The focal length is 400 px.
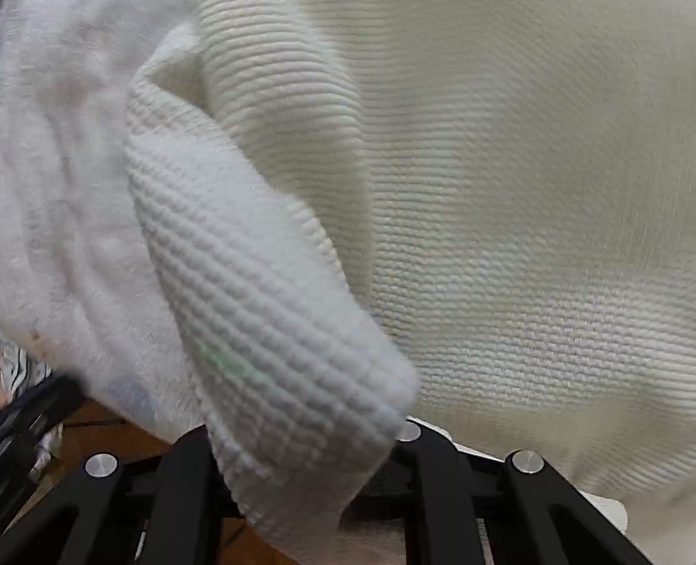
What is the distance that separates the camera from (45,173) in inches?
9.21

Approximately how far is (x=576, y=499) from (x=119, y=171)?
252 mm

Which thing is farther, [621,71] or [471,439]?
[471,439]

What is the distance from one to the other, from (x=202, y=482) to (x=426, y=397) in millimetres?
119

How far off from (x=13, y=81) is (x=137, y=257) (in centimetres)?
27.0

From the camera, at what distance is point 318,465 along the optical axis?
6.3cm

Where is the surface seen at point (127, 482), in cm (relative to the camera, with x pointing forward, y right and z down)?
(7.1, -4.7, 4.6)

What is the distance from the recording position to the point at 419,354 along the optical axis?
0.17m

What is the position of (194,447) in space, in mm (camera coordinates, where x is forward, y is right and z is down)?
(81, -34, 39)

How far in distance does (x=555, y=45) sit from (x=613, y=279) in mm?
95

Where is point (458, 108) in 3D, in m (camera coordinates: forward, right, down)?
(0.143, 0.045, -0.068)

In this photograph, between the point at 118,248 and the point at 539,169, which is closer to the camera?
the point at 539,169

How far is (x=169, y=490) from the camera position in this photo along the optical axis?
6.7 centimetres

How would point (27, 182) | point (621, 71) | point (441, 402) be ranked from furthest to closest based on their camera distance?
point (27, 182) > point (441, 402) > point (621, 71)

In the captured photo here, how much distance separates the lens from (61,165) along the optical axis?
224 mm

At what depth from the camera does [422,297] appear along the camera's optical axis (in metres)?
0.17

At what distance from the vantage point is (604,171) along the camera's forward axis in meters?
0.13

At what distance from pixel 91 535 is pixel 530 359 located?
15.8 cm

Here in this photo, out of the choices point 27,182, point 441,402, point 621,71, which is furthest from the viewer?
point 27,182

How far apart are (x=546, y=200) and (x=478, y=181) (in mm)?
29

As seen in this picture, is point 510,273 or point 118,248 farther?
point 118,248

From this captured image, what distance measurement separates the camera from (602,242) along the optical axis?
0.449ft

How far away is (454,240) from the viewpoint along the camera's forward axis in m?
0.16
